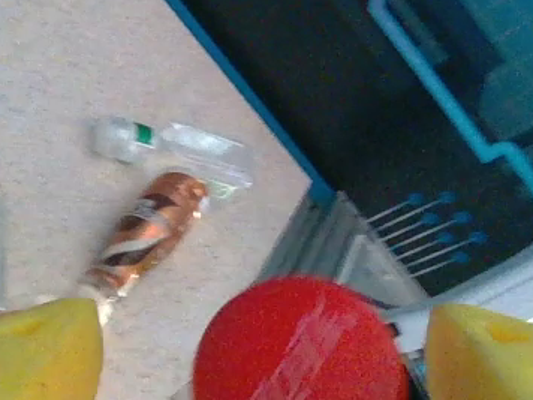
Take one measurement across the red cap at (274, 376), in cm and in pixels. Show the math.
True size ≈ 2.9 cm
Endpoints: (192, 376), (406, 376)
Apparent size = 406 − 192 = 214 px
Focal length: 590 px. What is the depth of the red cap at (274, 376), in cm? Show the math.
Depth = focal length × true size ÷ apparent size = 590 × 2.9 ÷ 214 = 8.0 cm
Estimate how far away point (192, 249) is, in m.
0.599
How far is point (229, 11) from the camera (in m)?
0.797
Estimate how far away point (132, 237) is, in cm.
49.9
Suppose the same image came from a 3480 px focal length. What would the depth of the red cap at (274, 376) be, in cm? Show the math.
Depth = focal length × true size ÷ apparent size = 3480 × 2.9 ÷ 214 = 47.2 cm
